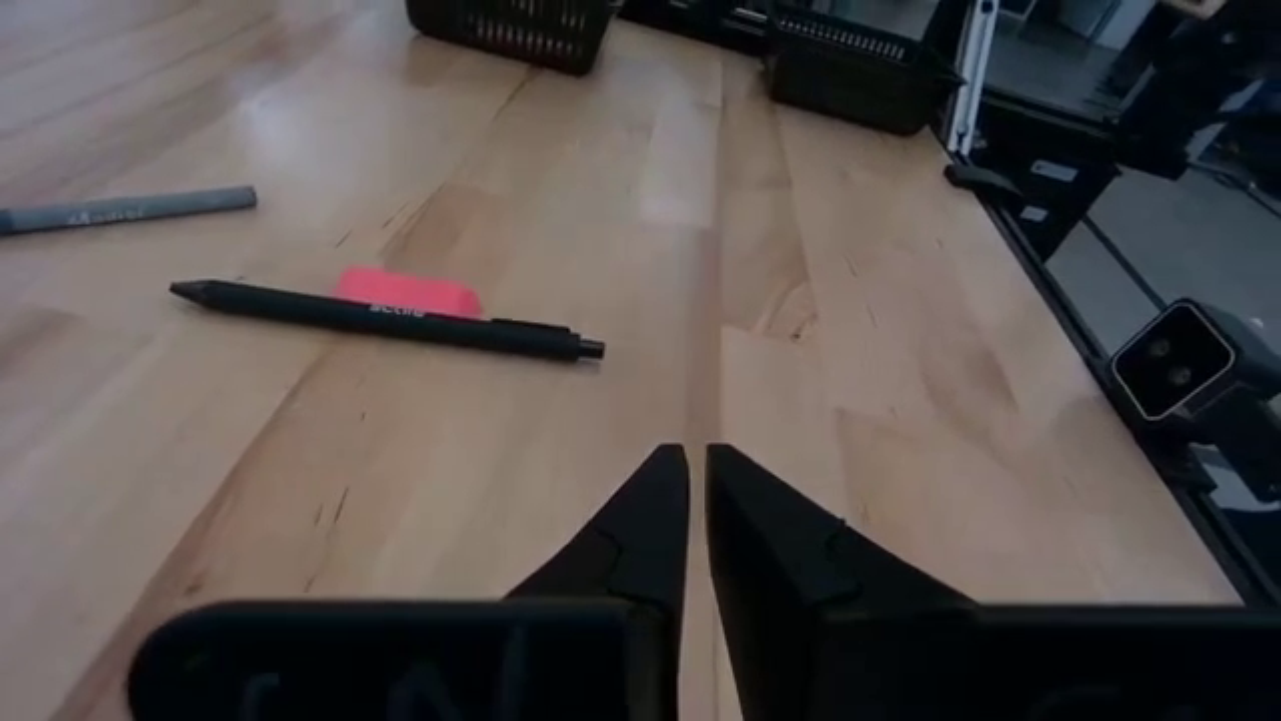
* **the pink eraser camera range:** 23.6 cm
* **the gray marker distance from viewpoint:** 23.4 cm
